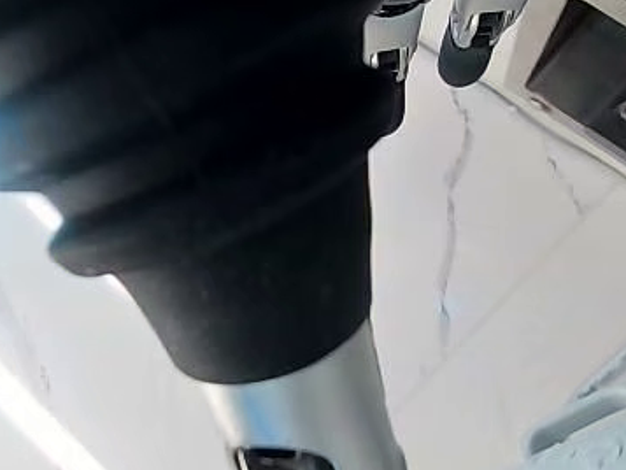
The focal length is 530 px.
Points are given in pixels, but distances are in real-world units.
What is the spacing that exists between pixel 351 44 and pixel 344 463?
0.05m

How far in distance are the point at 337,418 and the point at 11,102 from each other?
0.05 meters

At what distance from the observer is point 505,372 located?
2.355 feet

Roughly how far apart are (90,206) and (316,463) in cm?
4.4

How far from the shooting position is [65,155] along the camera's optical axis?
51mm

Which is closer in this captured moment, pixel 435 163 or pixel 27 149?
pixel 27 149

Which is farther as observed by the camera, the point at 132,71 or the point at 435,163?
the point at 435,163

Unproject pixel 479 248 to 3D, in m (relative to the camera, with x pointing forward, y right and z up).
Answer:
(0.730, 0.211, -0.018)

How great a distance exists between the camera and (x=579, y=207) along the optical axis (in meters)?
0.70

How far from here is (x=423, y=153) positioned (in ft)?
2.44

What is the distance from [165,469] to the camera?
27.34 inches

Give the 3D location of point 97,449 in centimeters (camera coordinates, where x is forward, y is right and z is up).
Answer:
(71.4, -30.8, -31.0)

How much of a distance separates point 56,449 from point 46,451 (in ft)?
0.07

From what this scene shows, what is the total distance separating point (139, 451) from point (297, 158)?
0.76 metres

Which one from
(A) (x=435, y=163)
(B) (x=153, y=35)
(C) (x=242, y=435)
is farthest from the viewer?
(A) (x=435, y=163)

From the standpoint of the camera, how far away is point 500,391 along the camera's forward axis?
71.8 cm

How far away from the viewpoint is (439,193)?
74.3 centimetres

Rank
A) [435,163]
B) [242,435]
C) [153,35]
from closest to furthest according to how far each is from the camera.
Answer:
[153,35] < [242,435] < [435,163]

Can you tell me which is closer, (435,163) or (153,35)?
(153,35)

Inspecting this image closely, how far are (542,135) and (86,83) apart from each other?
2.373 feet

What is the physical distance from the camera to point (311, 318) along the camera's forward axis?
64 mm

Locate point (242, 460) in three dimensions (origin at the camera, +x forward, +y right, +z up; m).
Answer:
(0.072, -0.010, -0.031)

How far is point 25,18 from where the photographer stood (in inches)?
1.77
